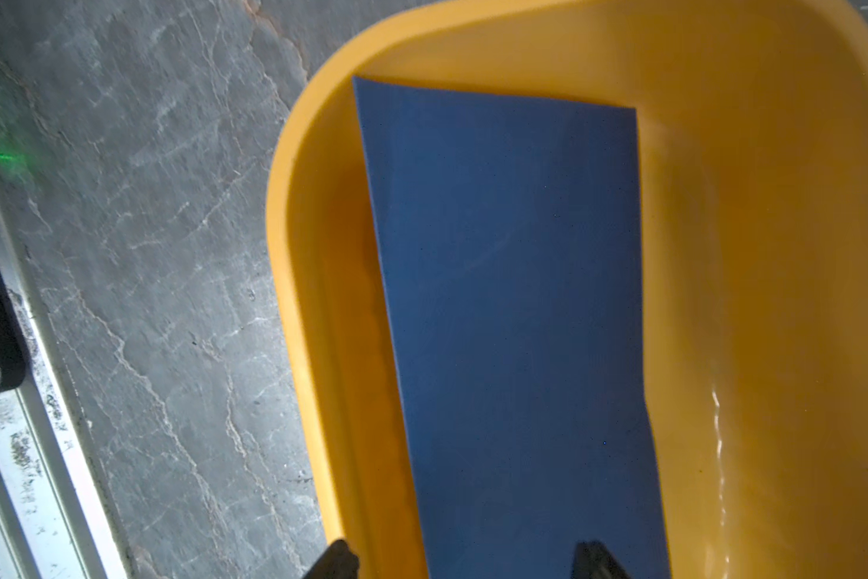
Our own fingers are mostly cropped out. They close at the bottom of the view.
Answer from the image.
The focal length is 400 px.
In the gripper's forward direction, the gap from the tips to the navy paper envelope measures 6.6 cm.
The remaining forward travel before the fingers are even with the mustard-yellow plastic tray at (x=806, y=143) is 6.6 cm.
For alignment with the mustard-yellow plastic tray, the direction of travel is right.
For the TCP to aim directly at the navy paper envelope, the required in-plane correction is 0.7 cm right and 7.2 cm up.
